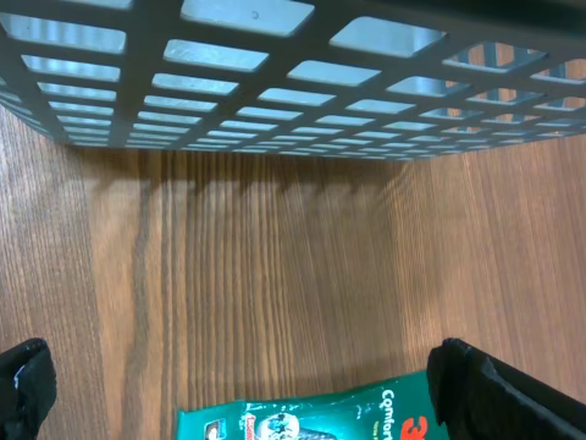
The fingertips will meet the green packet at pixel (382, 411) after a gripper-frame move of 120 millimetres right, 229 millimetres down and 166 millimetres forward.
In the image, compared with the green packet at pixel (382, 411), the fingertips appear higher.
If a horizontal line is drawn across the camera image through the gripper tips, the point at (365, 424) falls below it.
